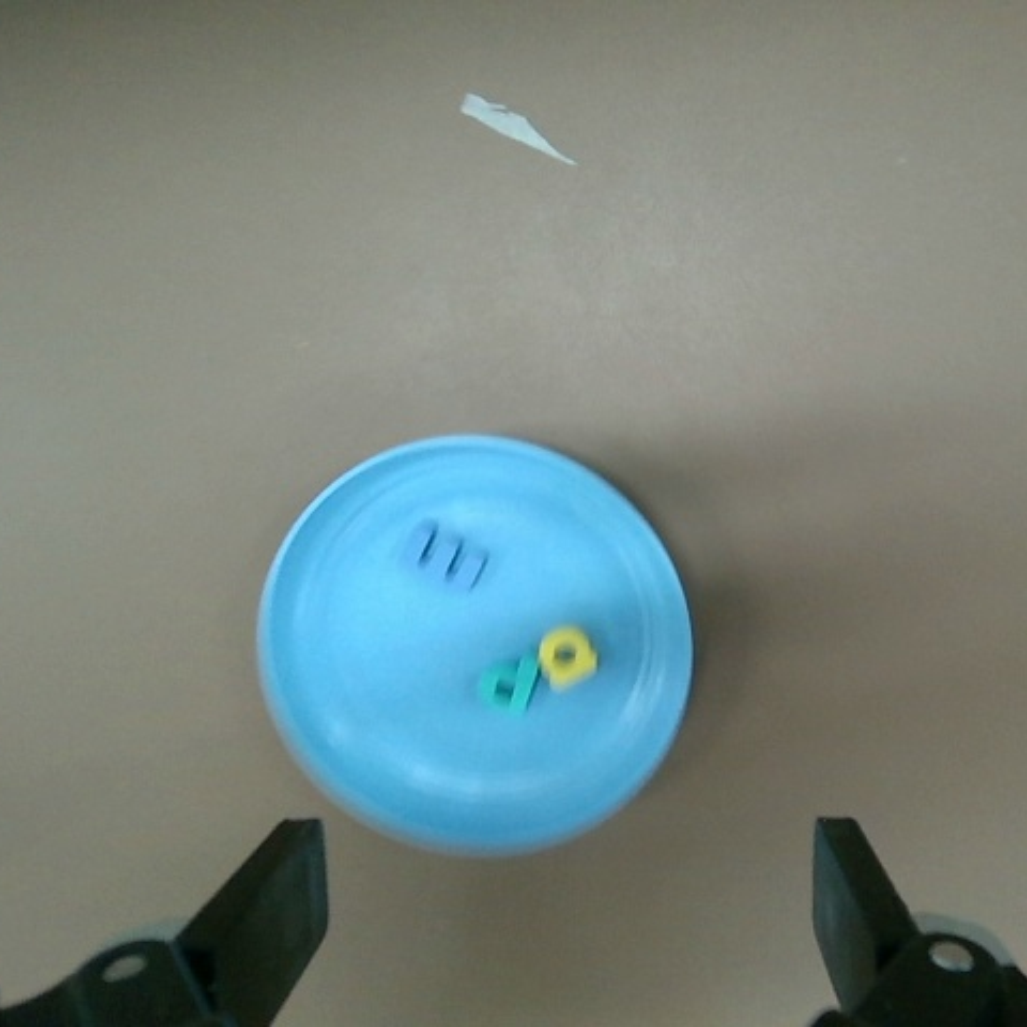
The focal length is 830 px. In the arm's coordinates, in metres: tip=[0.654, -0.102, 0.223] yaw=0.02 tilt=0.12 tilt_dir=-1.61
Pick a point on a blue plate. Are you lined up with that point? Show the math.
Blue plate: at (420, 578)
Where the gripper would land: (606, 553)
Offset right in the image ≈ -0.089 m
Offset up in the image ≈ -0.011 m
Image right, in the arm's axes = (cos(yaw), sin(yaw)) = (cos(0.02), sin(0.02)) = (1.000, 0.020)
Image up, in the arm's axes = (-sin(yaw), cos(yaw)) = (-0.020, 1.000)
Move = offset right * image right + offset up * image up = -0.089 * (1.000, 0.020) + (-0.011) * (-0.020, 1.000) = (-0.089, -0.013) m
Target = tip + move = (0.654, -0.102) + (-0.089, -0.013) = (0.565, -0.115) m
Distance to move = sqrt((-0.089)^2 + (-0.013)^2) = 0.090 m
Lined up (within 0.02 m)? 0.090 >= 0.02, so no
